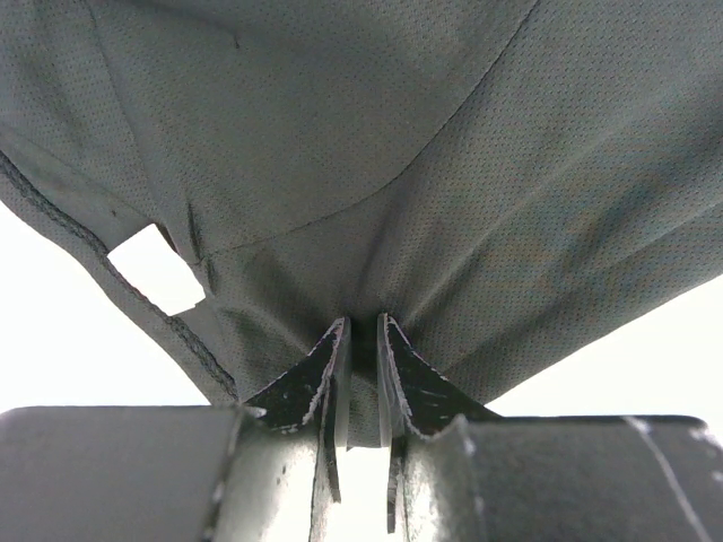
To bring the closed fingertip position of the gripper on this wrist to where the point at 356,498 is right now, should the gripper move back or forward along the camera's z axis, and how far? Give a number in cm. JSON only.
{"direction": "forward", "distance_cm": 4.9}

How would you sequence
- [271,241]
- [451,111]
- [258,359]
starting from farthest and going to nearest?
[258,359], [271,241], [451,111]

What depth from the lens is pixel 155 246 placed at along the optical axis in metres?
0.150

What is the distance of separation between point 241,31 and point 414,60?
4.6 centimetres

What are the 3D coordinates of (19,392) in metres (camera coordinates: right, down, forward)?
(-0.156, 0.054, 0.196)

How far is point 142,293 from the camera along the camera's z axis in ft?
0.529

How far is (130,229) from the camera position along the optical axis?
0.488 ft

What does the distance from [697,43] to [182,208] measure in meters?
0.147

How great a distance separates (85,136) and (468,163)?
11.5 centimetres

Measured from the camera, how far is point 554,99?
114mm

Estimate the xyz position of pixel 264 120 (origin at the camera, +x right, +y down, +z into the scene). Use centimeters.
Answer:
(-2.9, -4.3, 12.5)

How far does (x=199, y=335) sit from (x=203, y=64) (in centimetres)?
9.6

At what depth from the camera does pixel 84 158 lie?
0.136m

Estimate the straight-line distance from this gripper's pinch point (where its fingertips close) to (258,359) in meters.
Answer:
0.046

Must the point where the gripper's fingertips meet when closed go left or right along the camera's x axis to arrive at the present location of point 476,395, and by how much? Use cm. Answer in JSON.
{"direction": "right", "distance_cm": 4.0}

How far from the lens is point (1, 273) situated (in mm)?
167

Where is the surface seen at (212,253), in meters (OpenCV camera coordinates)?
(-0.051, -0.006, 0.147)

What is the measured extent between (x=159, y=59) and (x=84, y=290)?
0.308 feet

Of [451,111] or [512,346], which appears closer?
[451,111]

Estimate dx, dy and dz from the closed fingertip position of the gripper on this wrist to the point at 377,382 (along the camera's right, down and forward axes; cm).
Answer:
(0.5, 2.0, 0.7)

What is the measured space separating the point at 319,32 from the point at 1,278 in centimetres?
15.3

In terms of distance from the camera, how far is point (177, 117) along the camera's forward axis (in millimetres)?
126

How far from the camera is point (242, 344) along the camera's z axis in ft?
0.538

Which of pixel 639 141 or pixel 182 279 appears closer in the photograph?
pixel 639 141

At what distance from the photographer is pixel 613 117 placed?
11.6 centimetres

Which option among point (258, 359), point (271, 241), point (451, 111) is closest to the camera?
point (451, 111)

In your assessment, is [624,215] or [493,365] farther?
[493,365]
